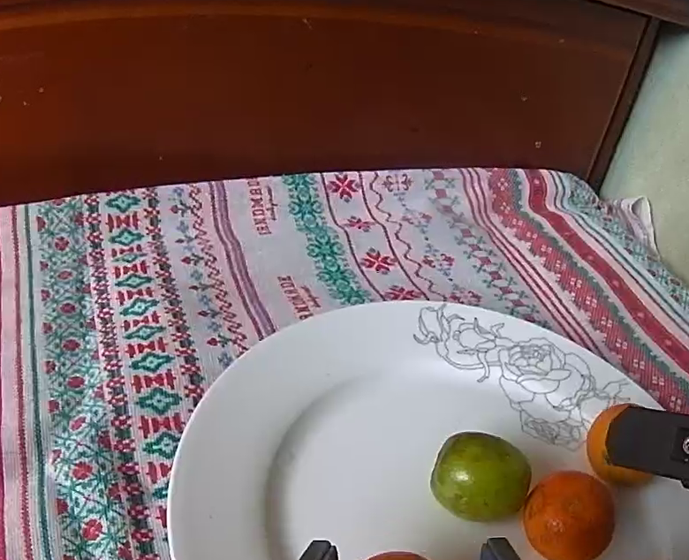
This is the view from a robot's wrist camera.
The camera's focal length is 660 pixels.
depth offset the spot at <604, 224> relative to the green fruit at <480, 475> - 0.193 m.
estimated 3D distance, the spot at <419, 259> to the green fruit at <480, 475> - 0.156 m.
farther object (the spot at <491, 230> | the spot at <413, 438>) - The spot at <491, 230>.
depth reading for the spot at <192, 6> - 0.291 m.
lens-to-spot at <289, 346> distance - 0.253 m.
